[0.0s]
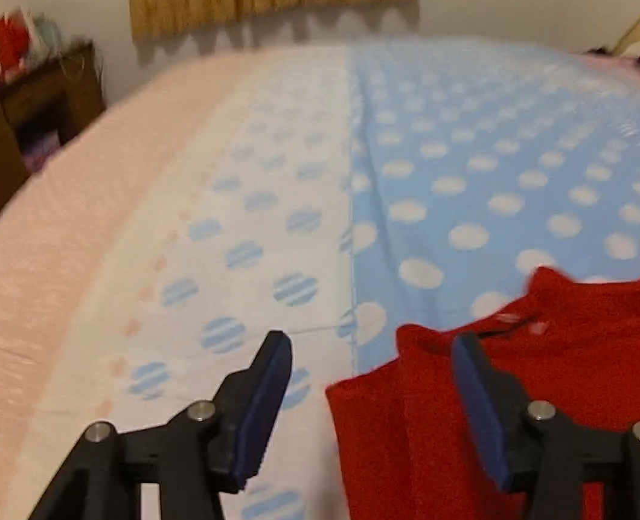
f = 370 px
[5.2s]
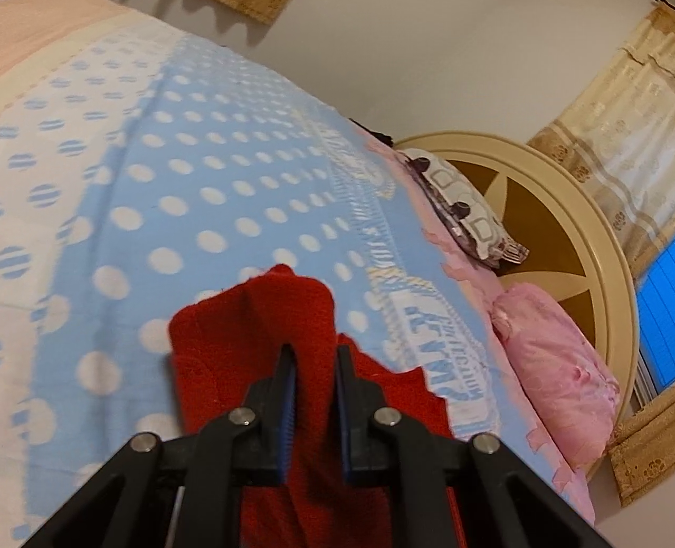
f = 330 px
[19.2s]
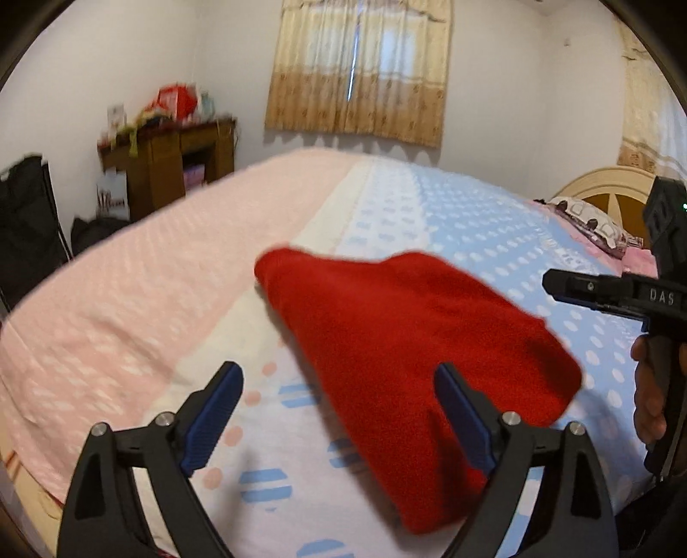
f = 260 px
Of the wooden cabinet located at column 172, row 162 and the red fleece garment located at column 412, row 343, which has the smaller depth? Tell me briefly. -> The red fleece garment, it seems.
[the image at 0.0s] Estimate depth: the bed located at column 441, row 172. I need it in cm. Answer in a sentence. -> I'd estimate 34.6 cm.
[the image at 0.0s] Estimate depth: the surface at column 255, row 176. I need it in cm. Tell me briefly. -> 38.0 cm, roughly.
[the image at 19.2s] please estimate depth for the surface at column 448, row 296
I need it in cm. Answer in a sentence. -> It's 19.9 cm away.
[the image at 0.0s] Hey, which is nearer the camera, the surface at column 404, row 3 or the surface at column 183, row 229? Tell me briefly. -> Should be the surface at column 183, row 229.
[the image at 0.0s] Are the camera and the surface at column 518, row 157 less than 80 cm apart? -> Yes.
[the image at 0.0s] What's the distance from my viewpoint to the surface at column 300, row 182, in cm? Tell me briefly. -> About 35.7 cm from the camera.
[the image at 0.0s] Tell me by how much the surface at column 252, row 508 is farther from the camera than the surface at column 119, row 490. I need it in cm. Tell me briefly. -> About 9.4 cm.
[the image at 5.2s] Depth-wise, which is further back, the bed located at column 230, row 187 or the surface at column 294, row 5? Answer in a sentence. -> I think the surface at column 294, row 5.
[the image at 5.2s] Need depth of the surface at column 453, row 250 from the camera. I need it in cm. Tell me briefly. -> Maybe 95.5 cm.
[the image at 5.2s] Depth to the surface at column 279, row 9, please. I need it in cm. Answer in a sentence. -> That's 131.0 cm.
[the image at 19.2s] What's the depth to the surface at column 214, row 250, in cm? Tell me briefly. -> Roughly 31.0 cm from the viewpoint.
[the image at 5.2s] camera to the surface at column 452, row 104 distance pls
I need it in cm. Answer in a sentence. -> It's about 157.3 cm away.
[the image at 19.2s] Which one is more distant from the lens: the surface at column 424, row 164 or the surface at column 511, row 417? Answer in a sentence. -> The more distant is the surface at column 424, row 164.
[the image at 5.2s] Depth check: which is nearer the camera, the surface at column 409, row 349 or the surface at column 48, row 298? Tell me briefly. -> the surface at column 48, row 298
